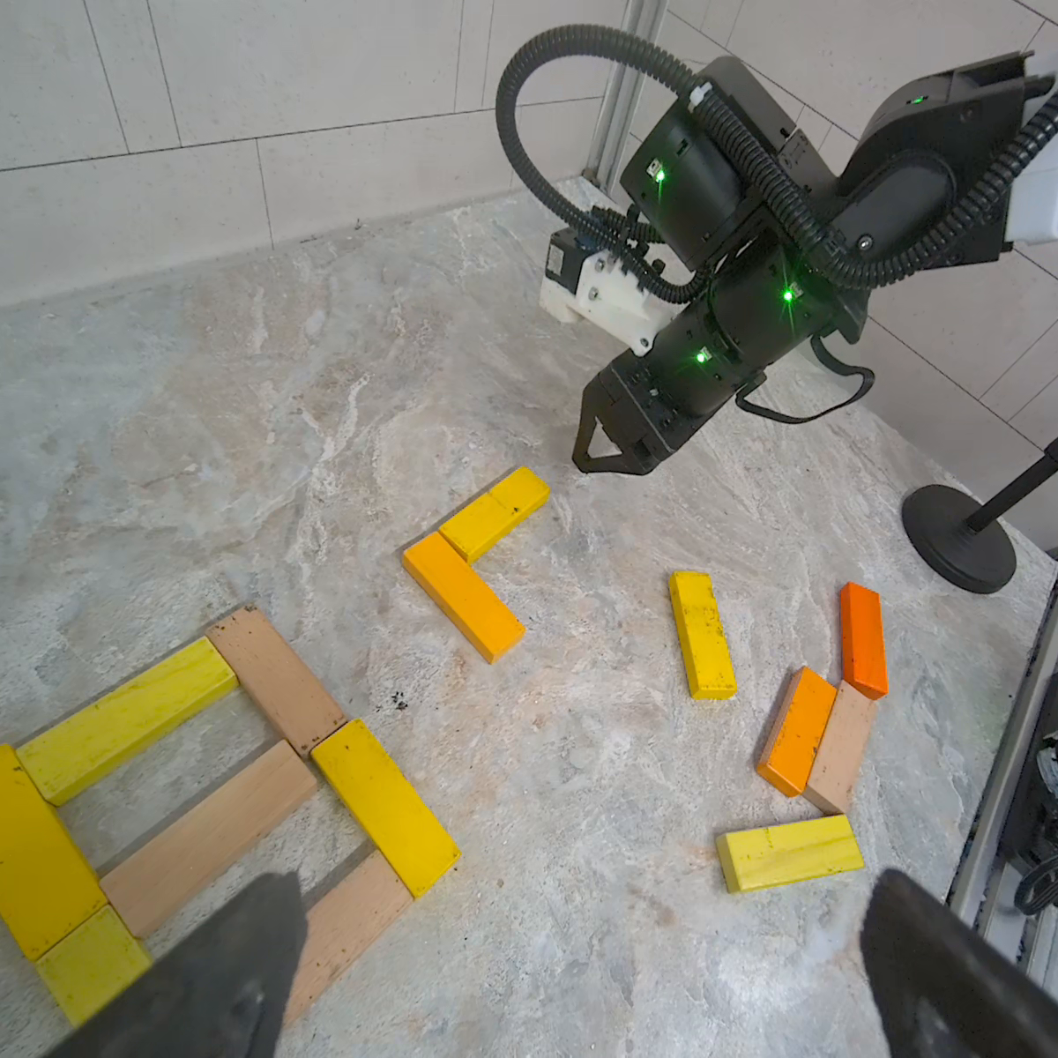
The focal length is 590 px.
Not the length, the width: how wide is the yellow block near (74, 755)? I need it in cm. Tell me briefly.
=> That'd be about 3.2 centimeters.
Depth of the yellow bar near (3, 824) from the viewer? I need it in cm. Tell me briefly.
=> 25.7 centimeters or so.
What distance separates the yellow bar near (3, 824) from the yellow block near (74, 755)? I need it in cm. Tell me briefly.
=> I'd say 3.3 centimeters.
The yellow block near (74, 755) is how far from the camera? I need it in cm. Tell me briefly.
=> Somewhere near 27.9 centimeters.
